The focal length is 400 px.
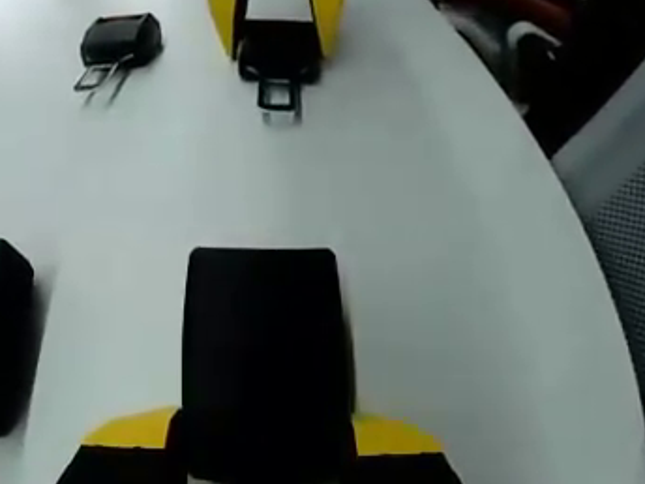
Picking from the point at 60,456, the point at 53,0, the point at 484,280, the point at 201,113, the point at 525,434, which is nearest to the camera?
the point at 60,456

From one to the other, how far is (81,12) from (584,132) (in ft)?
1.40

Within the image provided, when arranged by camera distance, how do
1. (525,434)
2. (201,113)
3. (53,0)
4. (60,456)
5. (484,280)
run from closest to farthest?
(60,456) < (525,434) < (484,280) < (201,113) < (53,0)

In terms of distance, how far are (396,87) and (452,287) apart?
0.14m

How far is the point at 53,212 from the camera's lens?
0.15 meters

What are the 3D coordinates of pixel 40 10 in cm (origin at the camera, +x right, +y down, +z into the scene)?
(-28.6, -24.6, 28.6)

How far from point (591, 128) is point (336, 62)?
0.18 meters

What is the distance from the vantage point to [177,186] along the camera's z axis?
0.557ft

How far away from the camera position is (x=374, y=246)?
0.17m

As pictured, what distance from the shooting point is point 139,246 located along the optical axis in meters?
0.15

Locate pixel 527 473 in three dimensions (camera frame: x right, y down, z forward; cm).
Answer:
(8.2, 8.7, 11.8)

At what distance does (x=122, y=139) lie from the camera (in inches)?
7.23

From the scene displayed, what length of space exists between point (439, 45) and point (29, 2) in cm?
44.3

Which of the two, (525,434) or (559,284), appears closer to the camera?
(525,434)

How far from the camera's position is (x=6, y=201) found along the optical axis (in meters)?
0.15

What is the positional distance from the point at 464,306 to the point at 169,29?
277 mm

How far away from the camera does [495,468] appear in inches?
4.70

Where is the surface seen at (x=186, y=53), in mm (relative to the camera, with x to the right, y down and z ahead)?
(-89, -129, 237)

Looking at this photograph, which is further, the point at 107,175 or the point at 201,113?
the point at 201,113

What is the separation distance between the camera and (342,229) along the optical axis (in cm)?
16.9

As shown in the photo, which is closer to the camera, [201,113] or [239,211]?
[239,211]

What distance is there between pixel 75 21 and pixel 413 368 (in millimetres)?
370

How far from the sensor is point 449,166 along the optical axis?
0.662ft
